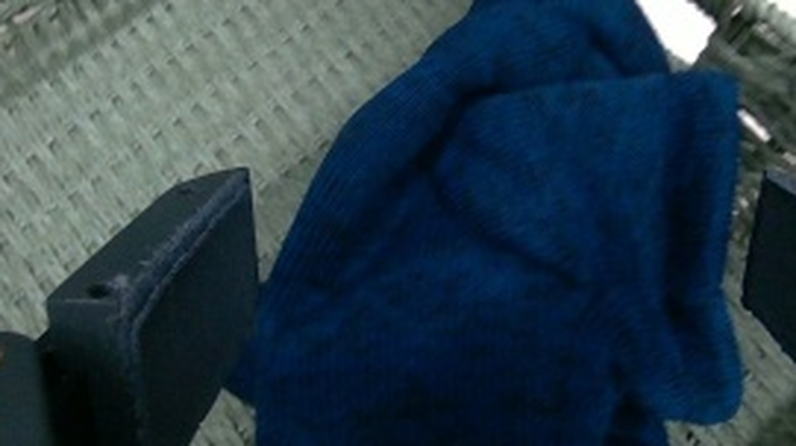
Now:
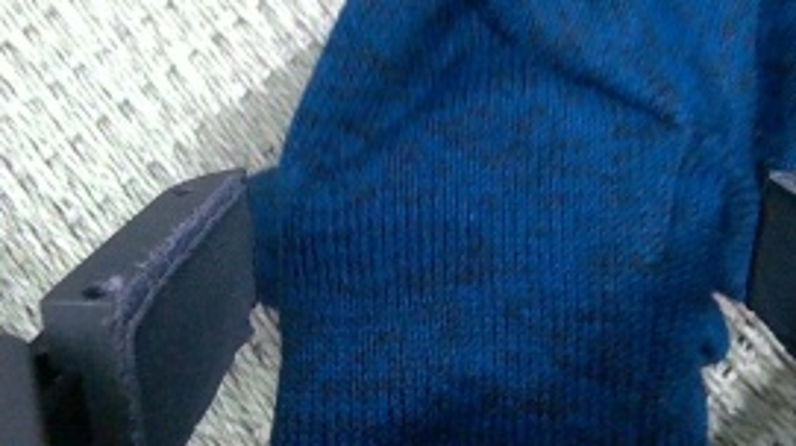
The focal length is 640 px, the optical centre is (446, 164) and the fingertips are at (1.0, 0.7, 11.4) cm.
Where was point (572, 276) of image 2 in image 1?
[489, 415]
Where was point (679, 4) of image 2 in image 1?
[590, 173]
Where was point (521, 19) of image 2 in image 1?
[457, 190]
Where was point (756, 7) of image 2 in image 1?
[660, 169]
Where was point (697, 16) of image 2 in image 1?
[606, 181]
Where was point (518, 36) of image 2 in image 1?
[454, 204]
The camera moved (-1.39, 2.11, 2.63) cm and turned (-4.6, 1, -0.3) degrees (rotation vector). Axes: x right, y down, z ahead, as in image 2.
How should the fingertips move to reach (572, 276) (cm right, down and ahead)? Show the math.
Same point in image 1: (489, 415)
Lens distortion: small
Corrected for the turn = (489, 415) rotated by (4.6, -1, 0.3) degrees = (476, 357)
Shift in x = 476 − 572 = -96 px
Pixels from centre = 476 − 446 = 30 px
Depth = (focal length × move right − pixels from centre × move ahead) / shift = (640 × (-1.39) − 30 × 2.63) / (-96) = (-889.6 − 78.9) / (-96) = -968.5 / (-96) = 10.1 cm
Right of the camera = (x − centre x) × depth / focal length = (572 − 446) × 10.1 / 640 = 2.0 cm
Down from the camera = (y − centre y) × depth / focal length = (276 − 164) × 10.1 / 640 = 1.8 cm
Offset = (right, down, depth) − fingertips = (2.0, 1.8, 10.1) − (1.0, 0.7, 11.4) = (1.0, 1.1, -1.3) cm
Between the fingers? yes
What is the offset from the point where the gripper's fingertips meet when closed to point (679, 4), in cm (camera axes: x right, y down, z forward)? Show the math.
Same point in image 1: (590, 173)
Lens distortion: small
Corrected for the turn = (590, 173) rotated by (4.6, -1, 0.3) degrees = (579, 122)
Shift in y = 122 − 4 = 118 px
Pixels from centre = 122 − 164 = -42 px
Depth = (focal length × move down − pixels from centre × move ahead) / shift = (640 × 2.11 − (-42) × 2.63) / 118 = (1350.4 − (-110.46)) / 118 = 1460.86 / 118 = 12.4 cm
Right of the camera = (x − centre x) × depth / focal length = (679 − 446) × 12.4 / 640 = 4.5 cm
Down from the camera = (y − centre y) × depth / focal length = (4 − 164) × 12.4 / 640 = -3.1 cm
Offset = (right, down, depth) − fingertips = (4.5, -3.1, 12.4) − (1.0, 0.7, 11.4) = (3.5, -3.8, 1.0) cm
Between the fingers? no
